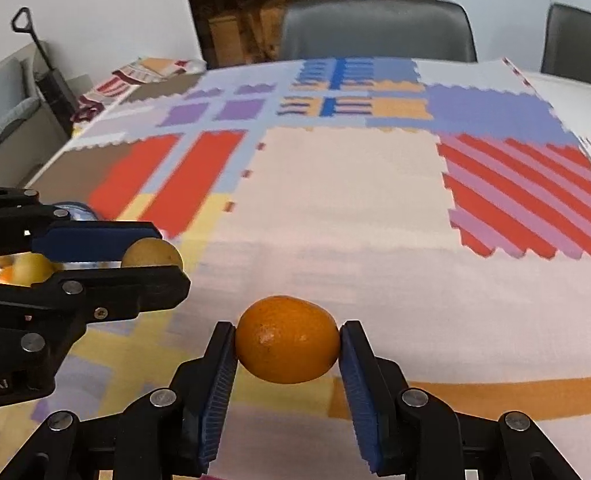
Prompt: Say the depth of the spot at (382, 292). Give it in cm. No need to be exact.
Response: 22

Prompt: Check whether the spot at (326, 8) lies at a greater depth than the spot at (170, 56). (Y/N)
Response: N

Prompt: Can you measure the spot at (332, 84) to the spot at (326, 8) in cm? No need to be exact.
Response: 23

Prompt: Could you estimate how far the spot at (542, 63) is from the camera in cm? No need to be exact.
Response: 59

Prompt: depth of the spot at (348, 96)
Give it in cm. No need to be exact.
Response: 44

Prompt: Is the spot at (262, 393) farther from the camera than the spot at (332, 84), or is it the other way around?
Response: spot at (332, 84)

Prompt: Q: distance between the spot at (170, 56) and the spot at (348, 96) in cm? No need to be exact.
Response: 146

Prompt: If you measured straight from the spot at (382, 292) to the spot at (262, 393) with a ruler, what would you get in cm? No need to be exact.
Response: 10

